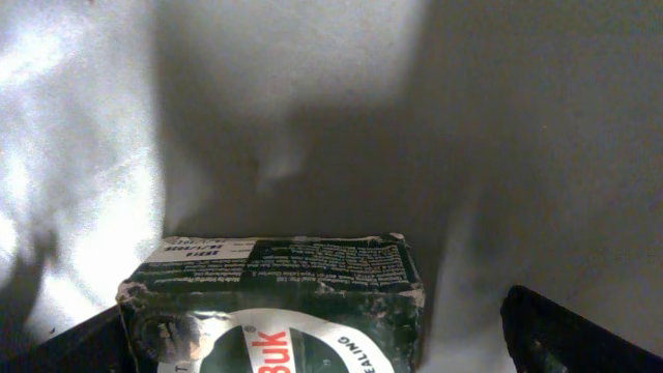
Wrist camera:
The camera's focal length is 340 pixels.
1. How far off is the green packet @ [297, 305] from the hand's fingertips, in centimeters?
3.2 centimeters
